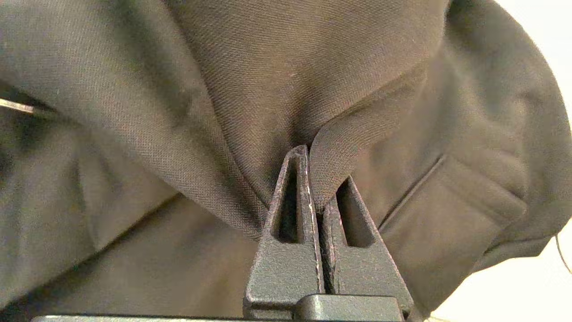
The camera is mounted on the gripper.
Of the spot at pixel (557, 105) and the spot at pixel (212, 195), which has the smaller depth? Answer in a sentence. Of the spot at pixel (557, 105) and the spot at pixel (212, 195), the camera is closer to the spot at pixel (212, 195).
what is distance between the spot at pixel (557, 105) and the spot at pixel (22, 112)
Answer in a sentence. The distance of the spot at pixel (557, 105) from the spot at pixel (22, 112) is about 0.417m.
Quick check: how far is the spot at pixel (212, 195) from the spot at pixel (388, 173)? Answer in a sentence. The spot at pixel (212, 195) and the spot at pixel (388, 173) sit about 0.146m from each other.
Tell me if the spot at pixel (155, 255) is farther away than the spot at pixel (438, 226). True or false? False.
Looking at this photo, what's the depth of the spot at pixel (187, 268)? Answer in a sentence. The spot at pixel (187, 268) appears at a camera distance of 0.191m.
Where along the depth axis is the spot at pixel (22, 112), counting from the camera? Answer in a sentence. Measured from the camera, the spot at pixel (22, 112) is 0.181m away.
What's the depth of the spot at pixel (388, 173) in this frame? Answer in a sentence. Measured from the camera, the spot at pixel (388, 173) is 0.227m away.
